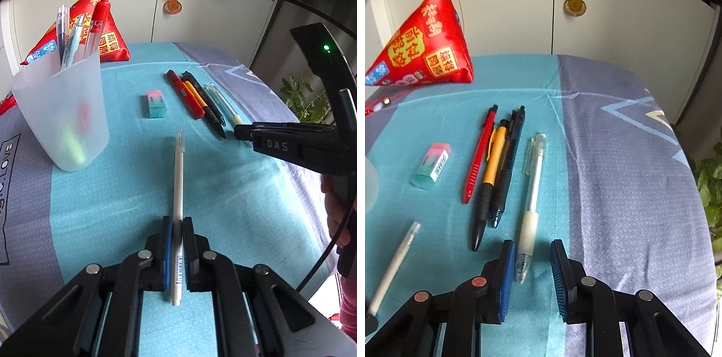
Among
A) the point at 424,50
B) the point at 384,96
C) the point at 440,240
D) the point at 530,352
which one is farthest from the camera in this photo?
the point at 384,96

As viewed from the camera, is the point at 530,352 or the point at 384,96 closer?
the point at 530,352

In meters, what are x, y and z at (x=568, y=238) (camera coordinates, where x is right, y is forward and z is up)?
(0.018, 0.128, -0.041)

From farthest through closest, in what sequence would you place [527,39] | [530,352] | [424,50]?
[527,39]
[424,50]
[530,352]

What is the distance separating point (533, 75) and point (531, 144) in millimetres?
154

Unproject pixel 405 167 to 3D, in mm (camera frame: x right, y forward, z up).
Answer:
(-140, 160, 14)

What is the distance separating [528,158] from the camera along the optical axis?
6.59 inches

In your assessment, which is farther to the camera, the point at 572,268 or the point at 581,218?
the point at 581,218

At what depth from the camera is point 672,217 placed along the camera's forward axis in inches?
5.53

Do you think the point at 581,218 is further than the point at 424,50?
No

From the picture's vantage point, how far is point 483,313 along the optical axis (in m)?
0.061

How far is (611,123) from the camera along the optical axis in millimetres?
204

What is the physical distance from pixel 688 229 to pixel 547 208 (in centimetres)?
13.1

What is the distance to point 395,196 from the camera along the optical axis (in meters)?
0.140

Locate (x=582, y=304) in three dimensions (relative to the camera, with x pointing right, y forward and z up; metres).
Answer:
(0.017, 0.066, -0.052)

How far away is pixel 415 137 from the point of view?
0.186 meters

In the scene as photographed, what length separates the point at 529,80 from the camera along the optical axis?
9.99 inches

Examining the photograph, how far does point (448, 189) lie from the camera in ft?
0.484

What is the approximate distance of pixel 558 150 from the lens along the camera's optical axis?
17.6 cm

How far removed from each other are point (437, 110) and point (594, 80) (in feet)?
0.757

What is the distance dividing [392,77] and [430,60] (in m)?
0.075

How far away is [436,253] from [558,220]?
94 millimetres

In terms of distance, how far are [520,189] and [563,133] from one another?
7.6 cm
